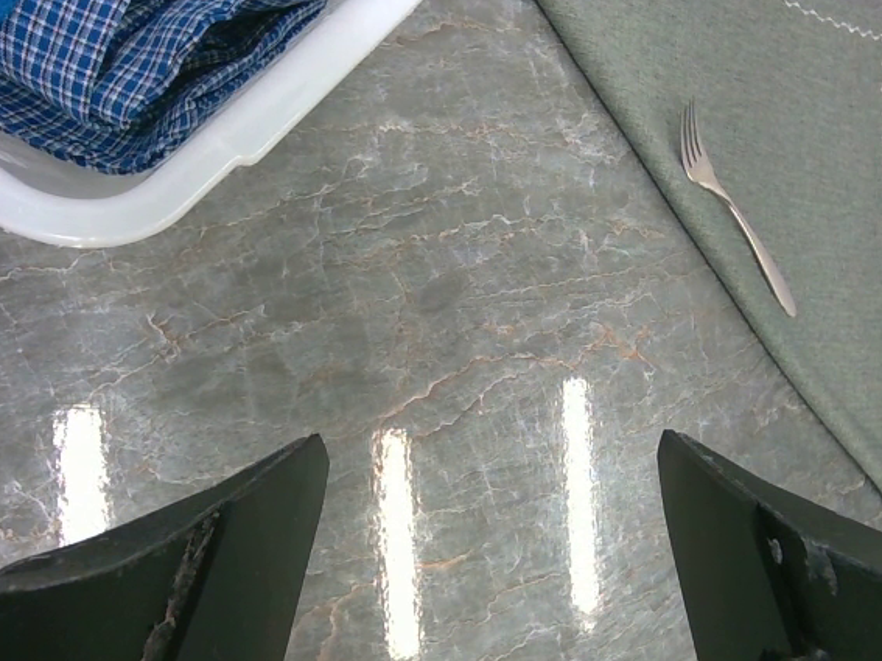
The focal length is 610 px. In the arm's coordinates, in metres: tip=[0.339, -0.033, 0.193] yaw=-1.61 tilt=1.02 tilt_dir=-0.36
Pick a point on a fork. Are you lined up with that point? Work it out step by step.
Fork: pixel (697, 165)
Spot straight below the gripper: (329, 427)
Gap right in the picture: about 0.257 m
Gap up in the picture: about 0.184 m
Picture right, in the arm's axes = (cos(yaw), sin(yaw)) = (cos(-1.61), sin(-1.61)) = (-0.039, -0.999)
Picture up, in the arm's axes = (-sin(yaw), cos(yaw)) = (0.999, -0.039)
Move = gap right * picture right + gap up * picture up = 0.257 * (-0.039, -0.999) + 0.184 * (0.999, -0.039) = (0.174, -0.264) m
New position = tip + move = (0.339, -0.033) + (0.174, -0.264) = (0.513, -0.297) m
Length of the move = sqrt(0.174^2 + (-0.264)^2) = 0.316 m
Lined up (within 0.02 m)? 0.316 >= 0.02, so no
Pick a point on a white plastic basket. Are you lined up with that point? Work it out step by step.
White plastic basket: pixel (50, 201)
Spot straight below the gripper: (329, 427)
Gap right in the picture: about -0.104 m
Gap up in the picture: about 0.069 m
Picture right, in the arm's axes = (cos(yaw), sin(yaw)) = (cos(-1.61), sin(-1.61)) = (-0.039, -0.999)
Picture up, in the arm's axes = (-sin(yaw), cos(yaw)) = (0.999, -0.039)
Move = gap right * picture right + gap up * picture up = -0.104 * (-0.039, -0.999) + 0.069 * (0.999, -0.039) = (0.073, 0.101) m
New position = tip + move = (0.339, -0.033) + (0.073, 0.101) = (0.412, 0.068) m
Length of the move = sqrt(0.073^2 + 0.101^2) = 0.125 m
Lined up (within 0.02 m)? 0.125 >= 0.02, so no
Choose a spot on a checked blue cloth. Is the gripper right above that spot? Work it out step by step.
Checked blue cloth: pixel (103, 80)
Spot straight below the gripper: (329, 427)
Gap right in the picture: about -0.095 m
Gap up in the picture: about 0.120 m
Picture right, in the arm's axes = (cos(yaw), sin(yaw)) = (cos(-1.61), sin(-1.61)) = (-0.039, -0.999)
Picture up, in the arm's axes = (-sin(yaw), cos(yaw)) = (0.999, -0.039)
Move = gap right * picture right + gap up * picture up = -0.095 * (-0.039, -0.999) + 0.120 * (0.999, -0.039) = (0.124, 0.090) m
New position = tip + move = (0.339, -0.033) + (0.124, 0.090) = (0.463, 0.057) m
Length of the move = sqrt(0.124^2 + 0.090^2) = 0.153 m
Lined up (within 0.02 m)? 0.153 >= 0.02, so no
